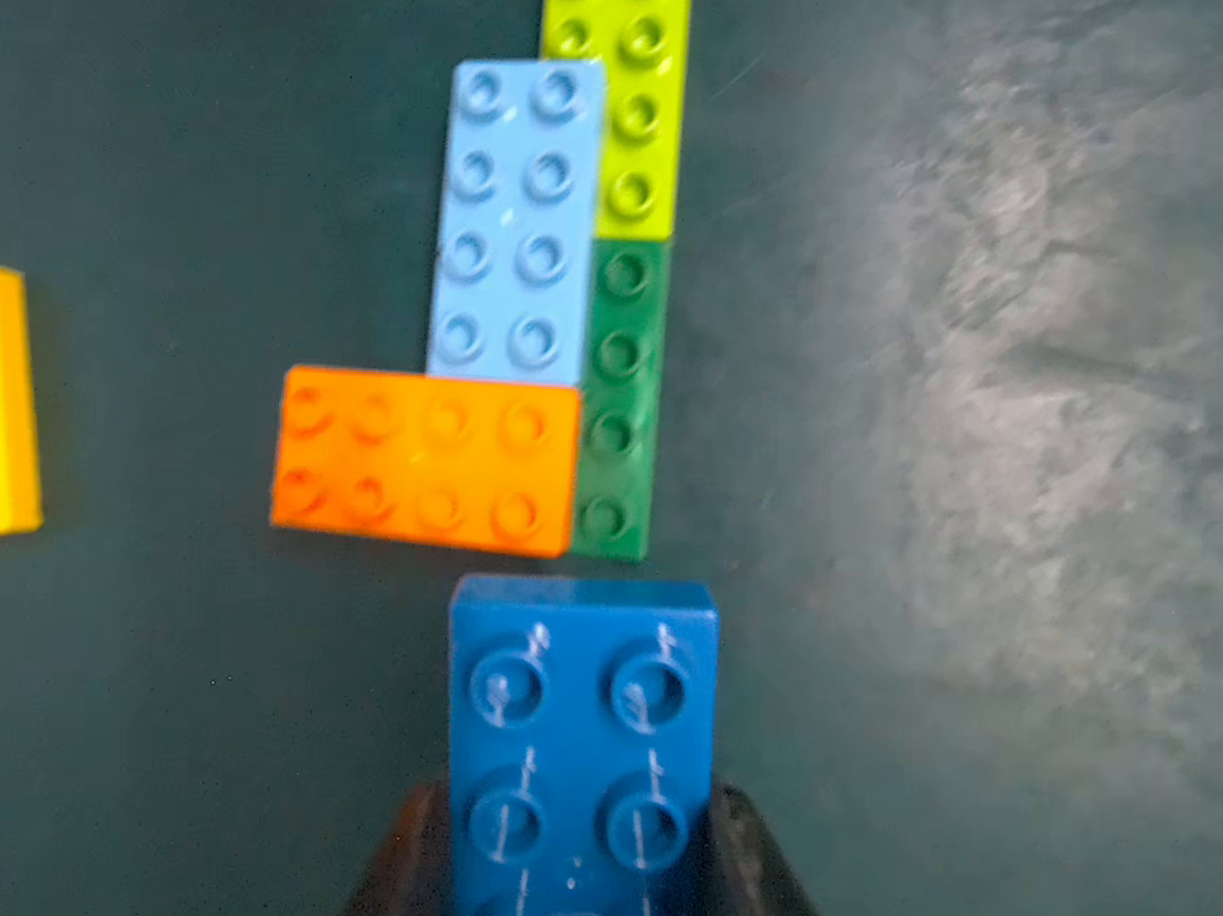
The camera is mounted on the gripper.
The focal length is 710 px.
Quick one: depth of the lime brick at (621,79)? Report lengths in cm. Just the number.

15.4

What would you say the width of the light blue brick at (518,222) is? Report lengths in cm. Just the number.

3.3

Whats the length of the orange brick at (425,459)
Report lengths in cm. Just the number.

6.4

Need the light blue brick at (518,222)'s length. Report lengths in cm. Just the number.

6.3

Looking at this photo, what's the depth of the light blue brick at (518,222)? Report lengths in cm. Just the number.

14.6

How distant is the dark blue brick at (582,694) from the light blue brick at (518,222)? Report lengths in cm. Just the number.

9.6

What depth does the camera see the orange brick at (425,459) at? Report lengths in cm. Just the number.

14.5

